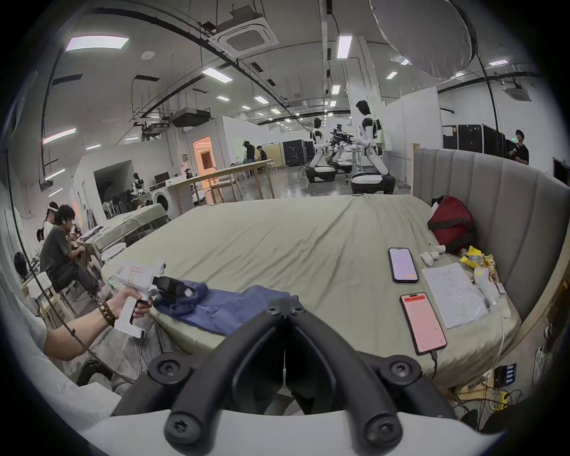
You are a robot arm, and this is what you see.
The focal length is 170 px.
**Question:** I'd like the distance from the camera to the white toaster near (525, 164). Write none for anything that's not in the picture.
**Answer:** none

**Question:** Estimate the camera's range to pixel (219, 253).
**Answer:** Estimated at 26.5 inches.

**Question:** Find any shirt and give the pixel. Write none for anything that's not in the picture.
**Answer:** (228, 308)

